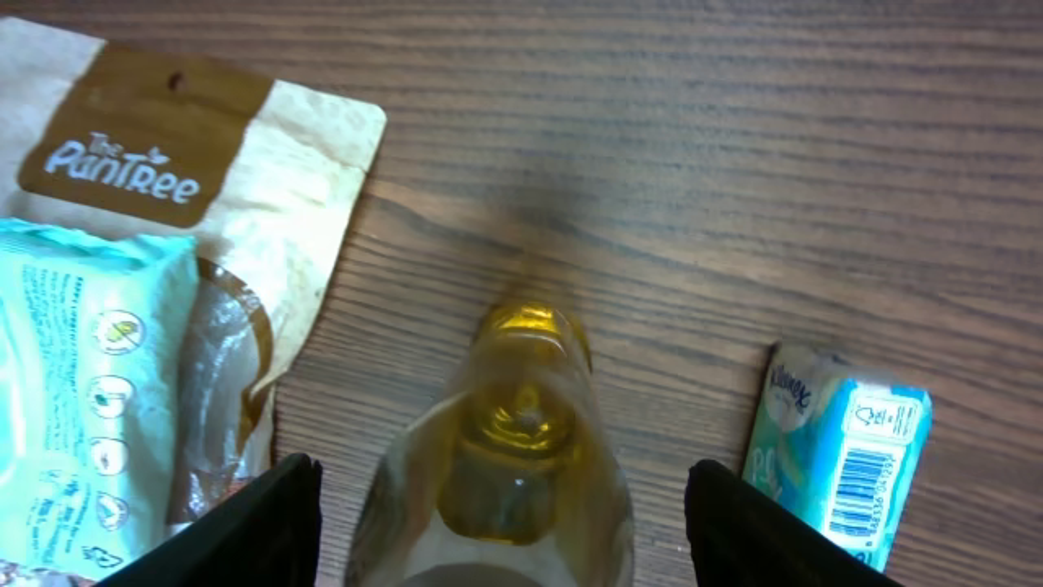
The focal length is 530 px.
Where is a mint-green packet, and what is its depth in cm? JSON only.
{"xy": [841, 426], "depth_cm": 14.6}
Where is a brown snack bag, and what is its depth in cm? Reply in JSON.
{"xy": [160, 144], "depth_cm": 18.5}
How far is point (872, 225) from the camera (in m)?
0.189
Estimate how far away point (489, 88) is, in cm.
19.4
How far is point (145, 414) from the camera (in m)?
0.159
